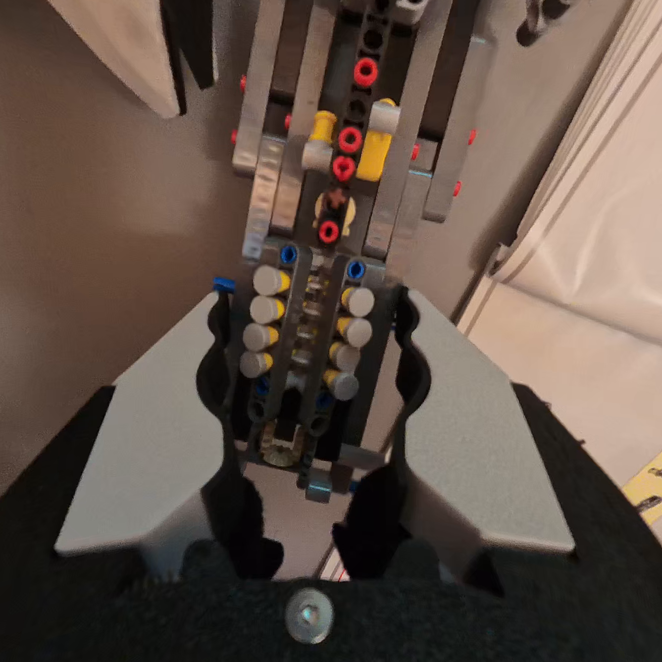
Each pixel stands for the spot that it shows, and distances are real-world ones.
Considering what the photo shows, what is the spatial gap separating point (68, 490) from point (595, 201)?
18.3 centimetres

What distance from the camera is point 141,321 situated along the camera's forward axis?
19.8cm

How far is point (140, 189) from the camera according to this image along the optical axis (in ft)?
0.561

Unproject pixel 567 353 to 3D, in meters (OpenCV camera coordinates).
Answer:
(0.108, 0.010, 0.191)

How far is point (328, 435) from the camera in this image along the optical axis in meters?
0.146

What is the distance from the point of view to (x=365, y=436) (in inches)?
8.77

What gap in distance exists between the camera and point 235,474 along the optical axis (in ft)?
0.248

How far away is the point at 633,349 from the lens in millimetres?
188

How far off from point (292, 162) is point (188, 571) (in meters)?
0.111

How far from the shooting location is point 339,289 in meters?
0.125

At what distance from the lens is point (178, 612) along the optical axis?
0.049m

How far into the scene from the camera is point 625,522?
6.5cm

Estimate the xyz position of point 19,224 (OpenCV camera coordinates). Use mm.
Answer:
(-141, -48, 179)

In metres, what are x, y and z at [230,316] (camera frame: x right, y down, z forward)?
(-0.034, -0.005, 0.136)
